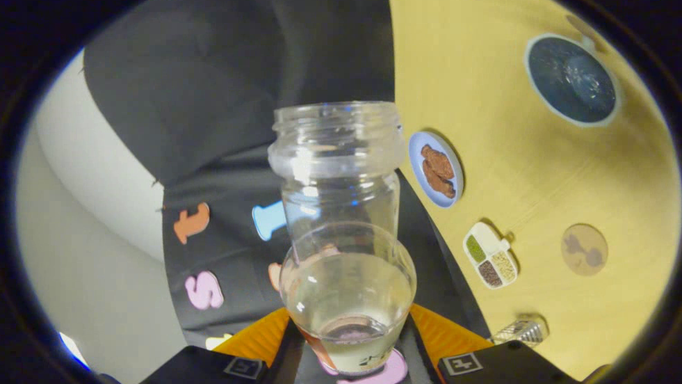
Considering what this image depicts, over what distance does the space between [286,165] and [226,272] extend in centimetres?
96.8

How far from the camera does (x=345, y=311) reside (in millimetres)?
80

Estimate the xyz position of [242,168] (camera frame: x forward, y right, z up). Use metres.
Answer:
(1.061, -0.492, 0.142)

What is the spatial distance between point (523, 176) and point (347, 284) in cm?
32.5

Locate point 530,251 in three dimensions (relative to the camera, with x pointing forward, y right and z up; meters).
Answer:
(0.262, 0.305, -0.101)

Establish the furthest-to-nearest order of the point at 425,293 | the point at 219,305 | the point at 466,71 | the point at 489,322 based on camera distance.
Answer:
the point at 219,305 > the point at 425,293 > the point at 489,322 > the point at 466,71

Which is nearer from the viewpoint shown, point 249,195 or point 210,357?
point 210,357

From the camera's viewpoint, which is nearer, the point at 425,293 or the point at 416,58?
the point at 416,58

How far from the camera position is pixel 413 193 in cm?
81.7

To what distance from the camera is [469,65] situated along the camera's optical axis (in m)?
0.273

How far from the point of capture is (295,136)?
6.7cm

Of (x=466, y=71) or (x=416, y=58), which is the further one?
(x=416, y=58)

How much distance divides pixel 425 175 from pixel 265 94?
69.4 centimetres

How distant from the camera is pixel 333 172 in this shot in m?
0.067

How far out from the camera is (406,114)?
57.5cm

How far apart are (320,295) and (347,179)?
0.053 metres

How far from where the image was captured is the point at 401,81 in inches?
20.63

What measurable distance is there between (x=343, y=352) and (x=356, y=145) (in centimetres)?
10.8

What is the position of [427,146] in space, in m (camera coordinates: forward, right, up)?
(0.506, 0.203, 0.128)

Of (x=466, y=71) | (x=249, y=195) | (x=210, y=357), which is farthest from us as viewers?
(x=249, y=195)

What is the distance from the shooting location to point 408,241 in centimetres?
73.7

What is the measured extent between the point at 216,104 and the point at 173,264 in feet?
2.993

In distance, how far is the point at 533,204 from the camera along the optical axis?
0.245 m
